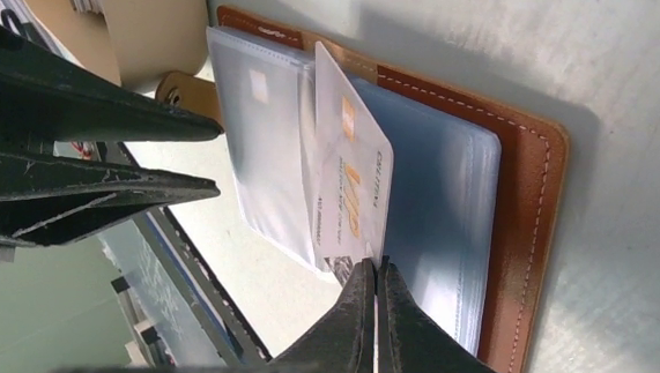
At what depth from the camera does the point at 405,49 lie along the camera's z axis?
13.4 cm

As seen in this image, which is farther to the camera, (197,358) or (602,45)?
(197,358)

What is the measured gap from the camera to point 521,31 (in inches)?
4.07

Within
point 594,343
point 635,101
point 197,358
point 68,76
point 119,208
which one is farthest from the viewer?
point 197,358

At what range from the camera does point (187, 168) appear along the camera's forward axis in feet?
1.139

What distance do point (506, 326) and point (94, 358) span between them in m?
2.089

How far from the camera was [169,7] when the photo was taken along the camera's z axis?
204mm

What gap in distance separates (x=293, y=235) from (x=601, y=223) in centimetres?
12.8

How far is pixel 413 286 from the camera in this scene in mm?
159

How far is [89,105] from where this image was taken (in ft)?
0.658

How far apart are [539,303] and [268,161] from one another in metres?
0.113

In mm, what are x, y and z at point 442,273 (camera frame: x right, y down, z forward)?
(33, 26, 144)

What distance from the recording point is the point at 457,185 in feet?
0.410

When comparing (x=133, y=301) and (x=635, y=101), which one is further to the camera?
(x=133, y=301)

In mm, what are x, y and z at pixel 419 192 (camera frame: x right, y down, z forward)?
(25, 2, 138)

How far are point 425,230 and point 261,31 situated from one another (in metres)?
0.096

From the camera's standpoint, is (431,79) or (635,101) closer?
(635,101)

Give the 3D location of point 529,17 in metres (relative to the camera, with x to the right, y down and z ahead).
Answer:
(0.041, -0.035, 0.101)

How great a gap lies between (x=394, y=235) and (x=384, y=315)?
0.190ft

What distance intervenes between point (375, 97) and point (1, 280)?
5.477ft

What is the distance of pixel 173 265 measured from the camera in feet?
1.653

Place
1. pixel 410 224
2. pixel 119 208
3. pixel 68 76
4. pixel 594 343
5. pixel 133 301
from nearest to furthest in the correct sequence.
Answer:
pixel 594 343
pixel 410 224
pixel 68 76
pixel 119 208
pixel 133 301

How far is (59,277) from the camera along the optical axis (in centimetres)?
160.7
